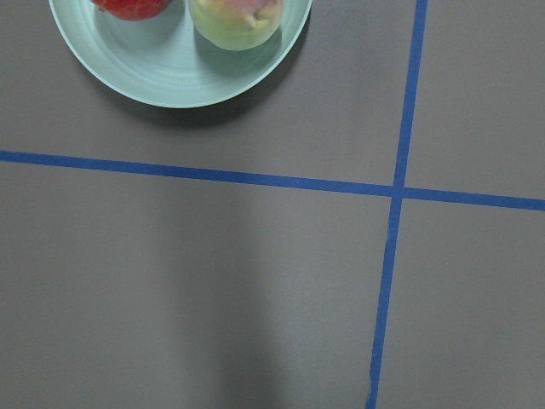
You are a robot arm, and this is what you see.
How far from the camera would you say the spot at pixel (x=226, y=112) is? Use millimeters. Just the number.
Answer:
364
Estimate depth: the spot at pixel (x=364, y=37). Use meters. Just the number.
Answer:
0.353
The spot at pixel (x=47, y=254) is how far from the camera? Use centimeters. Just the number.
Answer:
38.5
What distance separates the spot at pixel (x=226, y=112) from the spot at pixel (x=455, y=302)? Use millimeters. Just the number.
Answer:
282
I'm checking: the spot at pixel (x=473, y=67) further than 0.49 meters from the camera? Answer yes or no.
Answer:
No.
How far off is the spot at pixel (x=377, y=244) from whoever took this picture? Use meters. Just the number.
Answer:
0.372
